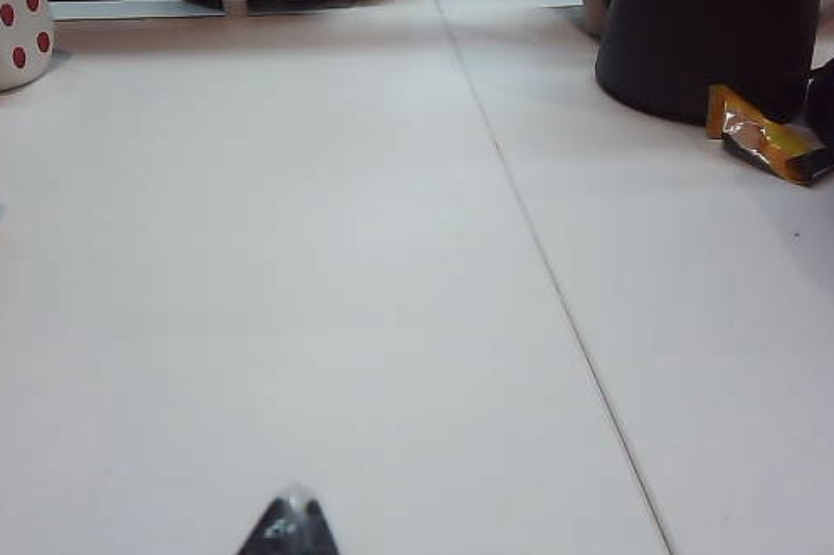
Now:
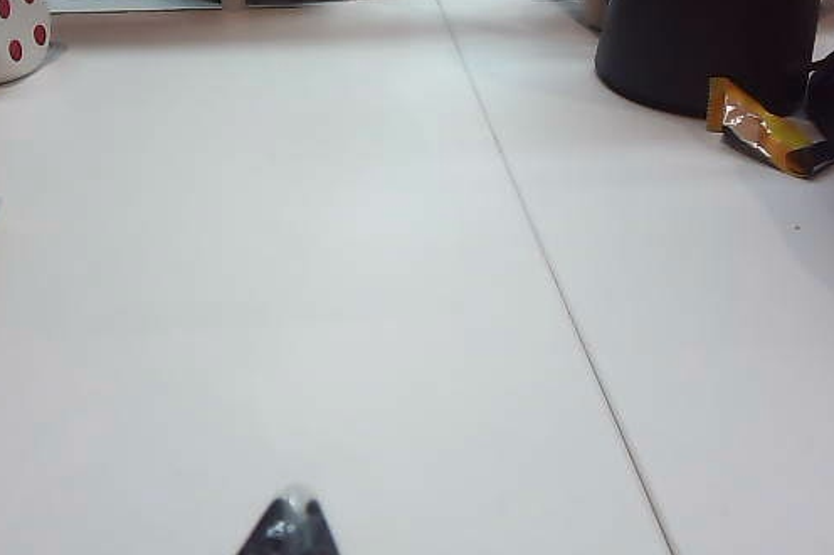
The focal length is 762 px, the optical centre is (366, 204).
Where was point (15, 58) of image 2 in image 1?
[19, 65]
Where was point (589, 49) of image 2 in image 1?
[589, 56]
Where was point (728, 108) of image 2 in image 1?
[728, 115]
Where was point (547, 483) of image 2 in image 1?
[549, 489]
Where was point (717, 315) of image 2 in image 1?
[717, 321]
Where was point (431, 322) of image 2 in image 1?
[433, 328]
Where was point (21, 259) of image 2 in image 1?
[25, 266]
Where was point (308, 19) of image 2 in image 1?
[310, 26]
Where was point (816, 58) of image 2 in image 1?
[815, 65]
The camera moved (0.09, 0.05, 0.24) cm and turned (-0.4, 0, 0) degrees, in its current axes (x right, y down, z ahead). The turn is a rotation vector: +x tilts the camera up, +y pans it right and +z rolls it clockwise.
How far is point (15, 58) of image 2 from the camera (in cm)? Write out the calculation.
Same point in image 1: (19, 65)
Lens distortion: small
Corrected for the turn = (19, 65) rotated by (0.4, 0, 0) degrees = (19, 59)
Disparity in x = 19 - 15 = 4 px, too small to triangulate
Depth by eye ~ 58.5 cm
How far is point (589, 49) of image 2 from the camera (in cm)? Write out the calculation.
Same point in image 1: (589, 56)
Lens distortion: small
Corrected for the turn = (589, 56) rotated by (0.4, 0, 0) degrees = (589, 50)
Disparity in y = 50 - 49 = 1 px, too small to triangulate
Depth by eye ~ 63.6 cm
